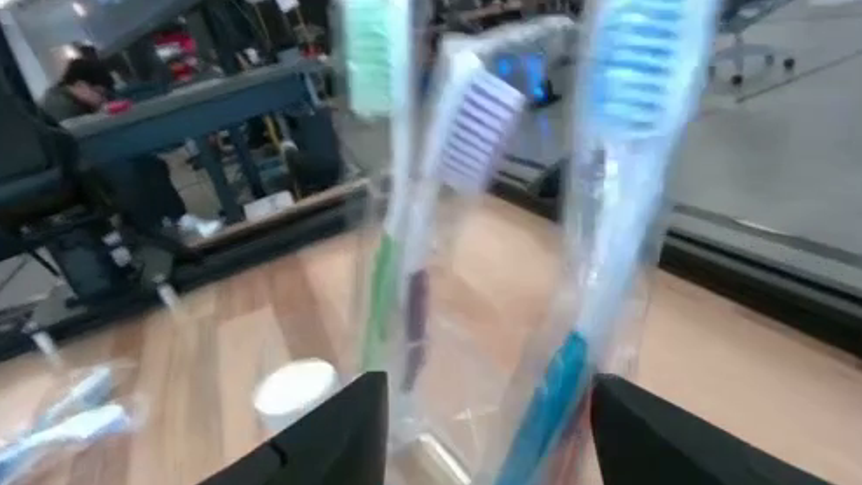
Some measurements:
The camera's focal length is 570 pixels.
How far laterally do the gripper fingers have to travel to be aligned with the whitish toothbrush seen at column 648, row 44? Right by 2.5 cm
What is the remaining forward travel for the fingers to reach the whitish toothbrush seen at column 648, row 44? Around 0.8 cm
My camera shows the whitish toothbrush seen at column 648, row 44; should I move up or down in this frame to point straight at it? Up
